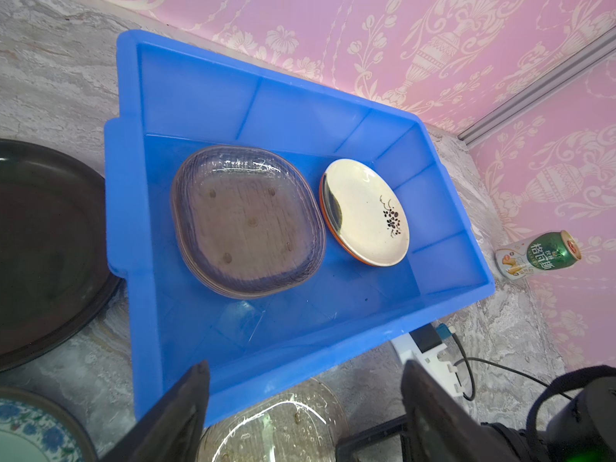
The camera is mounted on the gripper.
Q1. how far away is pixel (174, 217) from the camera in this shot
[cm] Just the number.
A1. 20.1

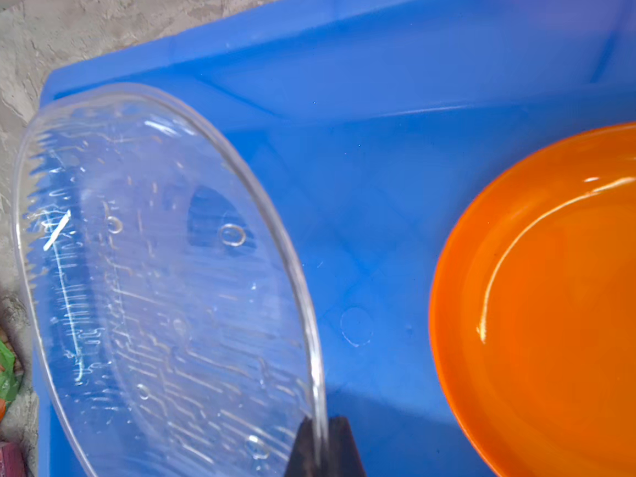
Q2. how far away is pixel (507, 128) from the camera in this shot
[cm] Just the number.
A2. 17.0

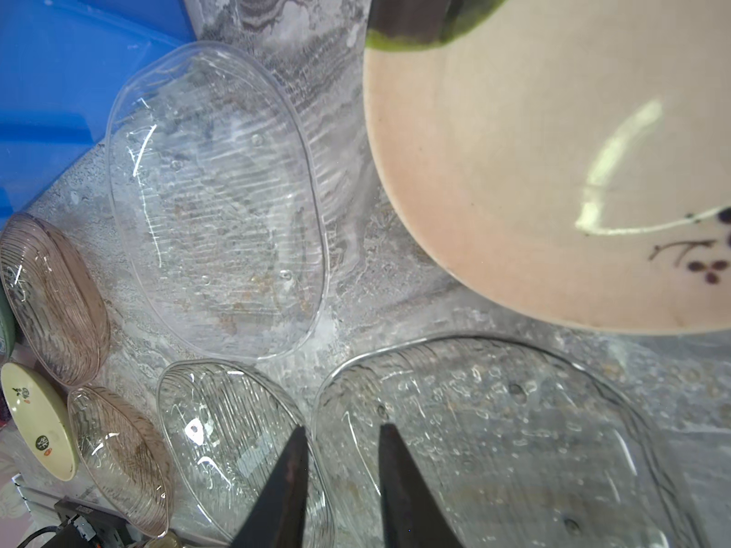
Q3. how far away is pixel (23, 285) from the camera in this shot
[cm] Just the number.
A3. 28.5

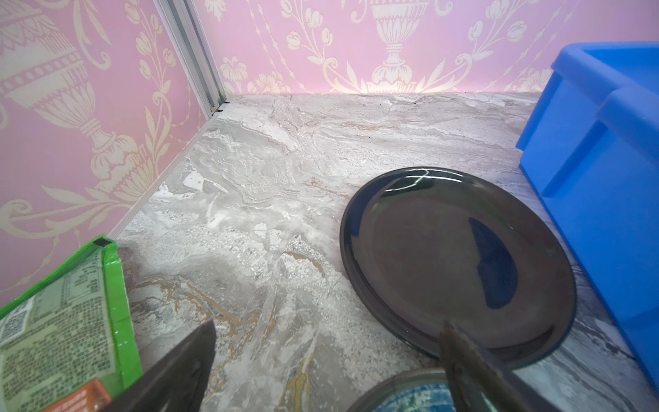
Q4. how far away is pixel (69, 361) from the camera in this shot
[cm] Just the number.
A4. 12.6

